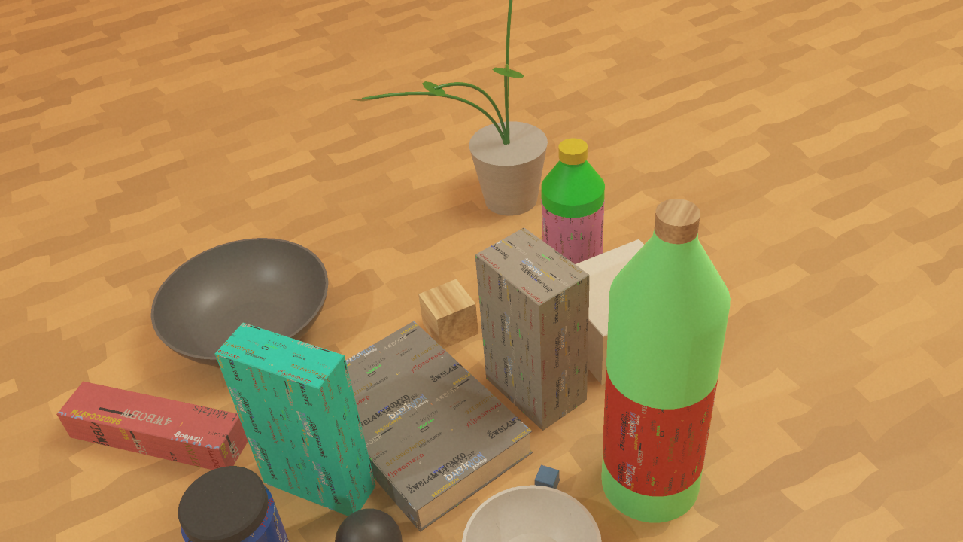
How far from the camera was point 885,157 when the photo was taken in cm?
116.5

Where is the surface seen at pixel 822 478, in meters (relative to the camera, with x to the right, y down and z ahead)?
(0.307, 0.187, 0.814)

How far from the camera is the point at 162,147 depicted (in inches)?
50.83

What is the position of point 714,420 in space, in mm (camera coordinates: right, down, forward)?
(224, 144, 870)

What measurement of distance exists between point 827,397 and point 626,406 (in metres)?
0.285

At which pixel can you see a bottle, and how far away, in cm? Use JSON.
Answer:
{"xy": [573, 204], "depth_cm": 94.3}

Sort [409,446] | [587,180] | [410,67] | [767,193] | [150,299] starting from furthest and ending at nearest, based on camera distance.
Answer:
1. [410,67]
2. [767,193]
3. [150,299]
4. [587,180]
5. [409,446]

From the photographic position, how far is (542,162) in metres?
1.089

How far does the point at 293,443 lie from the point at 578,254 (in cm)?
38.3

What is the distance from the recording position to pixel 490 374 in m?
0.912

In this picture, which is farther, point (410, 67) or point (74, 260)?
point (410, 67)

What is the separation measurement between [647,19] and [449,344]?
78.3 centimetres

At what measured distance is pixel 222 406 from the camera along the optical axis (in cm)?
92.2

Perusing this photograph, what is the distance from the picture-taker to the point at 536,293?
77.1cm

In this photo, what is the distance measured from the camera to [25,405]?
3.086 feet

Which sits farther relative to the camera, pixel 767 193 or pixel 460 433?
pixel 767 193

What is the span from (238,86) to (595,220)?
0.705m

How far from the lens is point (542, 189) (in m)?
0.965

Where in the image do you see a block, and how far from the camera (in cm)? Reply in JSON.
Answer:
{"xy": [448, 313], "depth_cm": 93.7}
